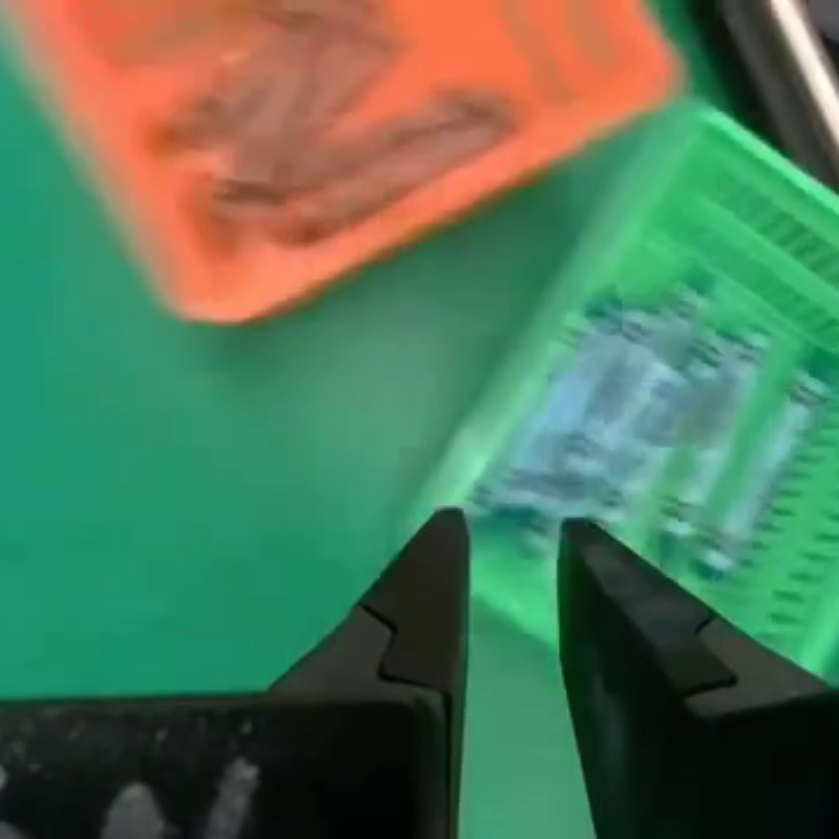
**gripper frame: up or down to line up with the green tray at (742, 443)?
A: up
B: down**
B

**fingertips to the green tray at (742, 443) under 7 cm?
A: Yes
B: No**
B

